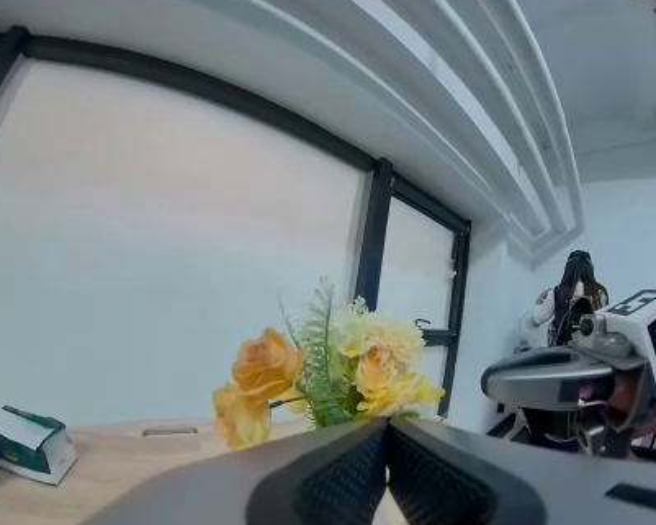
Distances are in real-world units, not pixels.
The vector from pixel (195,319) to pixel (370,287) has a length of 706 millimeters.
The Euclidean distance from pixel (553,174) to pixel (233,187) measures 2832 millimeters.
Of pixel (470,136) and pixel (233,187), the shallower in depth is pixel (233,187).
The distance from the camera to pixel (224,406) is 123 millimeters.
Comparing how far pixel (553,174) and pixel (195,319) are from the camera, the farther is pixel (553,174).
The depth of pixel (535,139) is 1828 millimeters.
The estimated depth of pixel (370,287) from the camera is 1094 millimeters.
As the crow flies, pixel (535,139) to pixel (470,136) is 1612 millimeters.
